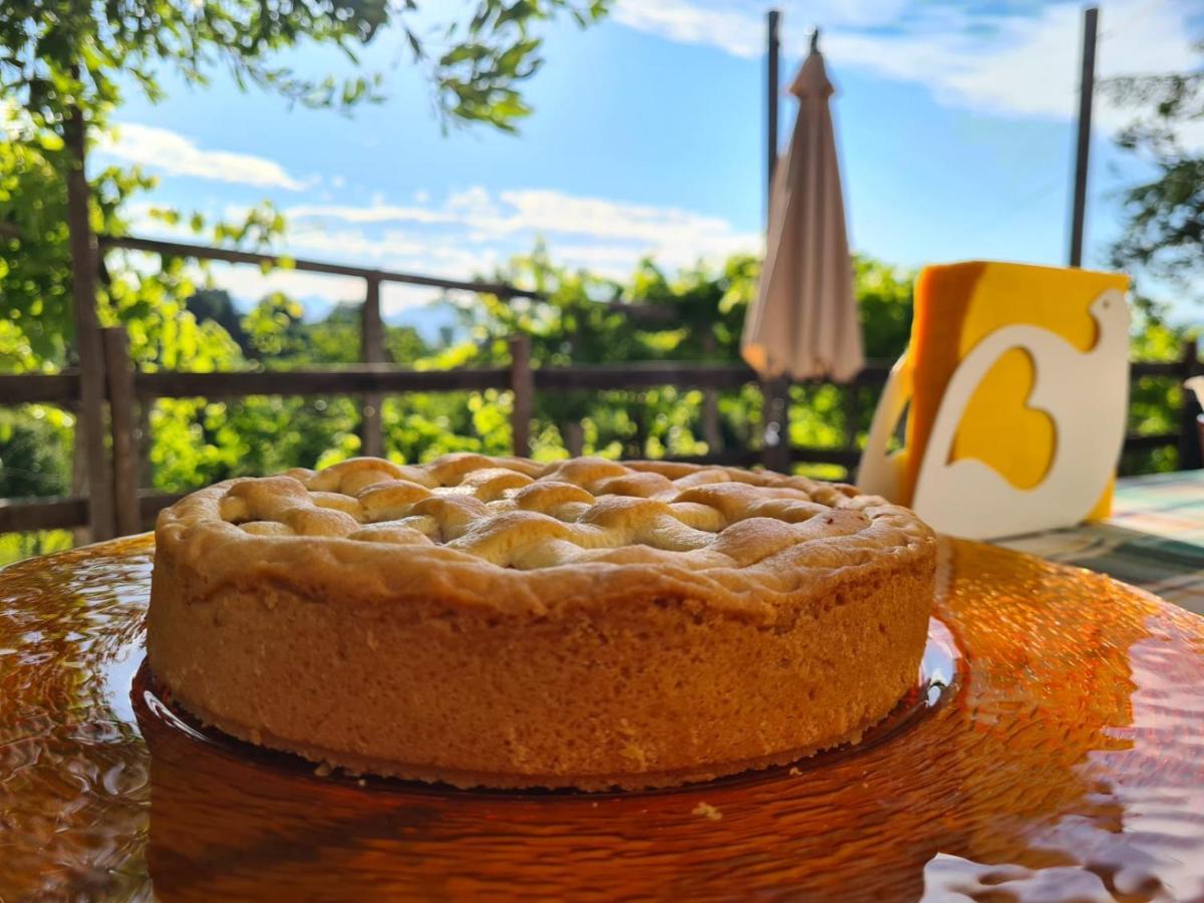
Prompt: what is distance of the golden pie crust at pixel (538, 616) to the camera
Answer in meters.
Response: The depth is 0.383 meters.

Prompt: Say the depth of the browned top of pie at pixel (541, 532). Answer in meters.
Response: 0.411 meters.

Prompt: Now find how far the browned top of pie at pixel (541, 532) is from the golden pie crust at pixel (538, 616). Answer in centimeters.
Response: I get 3.6 centimeters.

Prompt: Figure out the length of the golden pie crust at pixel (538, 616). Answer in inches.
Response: I'd say 9.4 inches.

